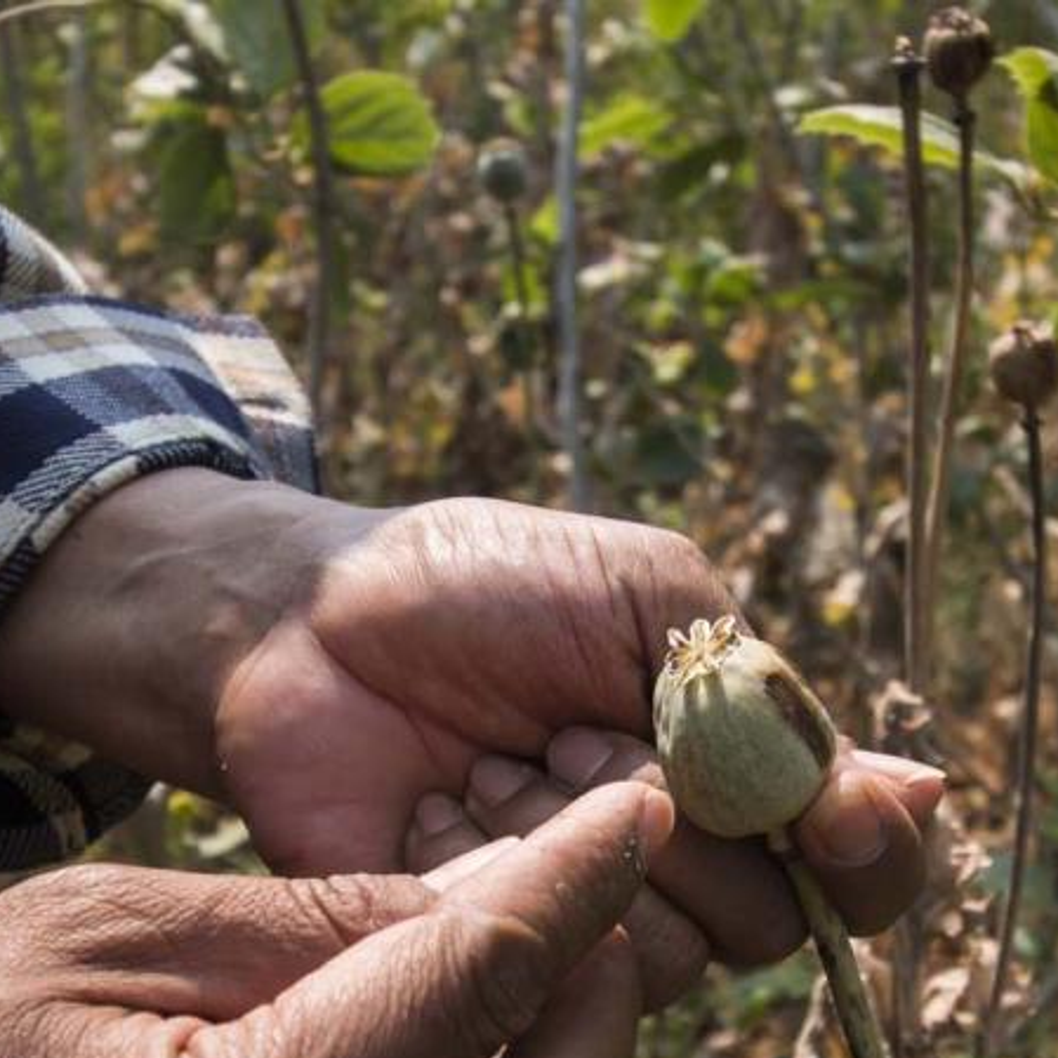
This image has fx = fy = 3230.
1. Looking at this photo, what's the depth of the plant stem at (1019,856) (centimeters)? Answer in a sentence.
Along the camera's viewing axis, the plant stem at (1019,856) is 73.9 cm out.
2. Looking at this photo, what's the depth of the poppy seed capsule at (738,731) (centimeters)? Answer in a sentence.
Along the camera's viewing axis, the poppy seed capsule at (738,731) is 56.9 cm out.
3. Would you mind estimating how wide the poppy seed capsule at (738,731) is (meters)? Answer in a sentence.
The physical width of the poppy seed capsule at (738,731) comes out to 0.030 m.
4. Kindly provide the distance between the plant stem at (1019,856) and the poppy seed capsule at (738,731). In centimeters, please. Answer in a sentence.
The plant stem at (1019,856) and the poppy seed capsule at (738,731) are 18.5 cm apart.
